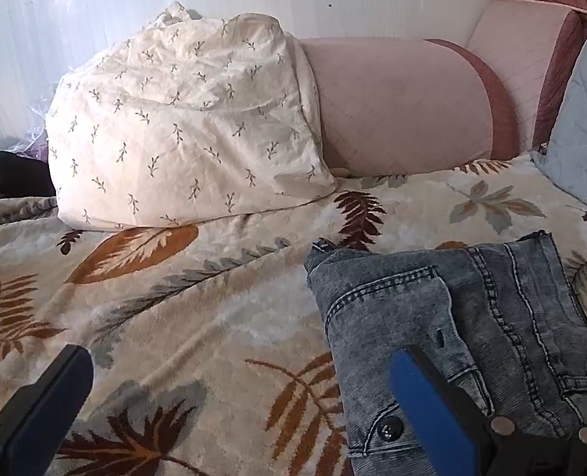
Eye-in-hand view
<question>Less than 10 inches between the lens and the surface at column 427, row 124?</question>
<answer>no</answer>
<question>Less than 21 inches between the lens and the surface at column 230, row 426?</question>
<answer>yes</answer>
<question>Less than 10 inches between the lens and the surface at column 445, row 330?</question>
<answer>yes</answer>
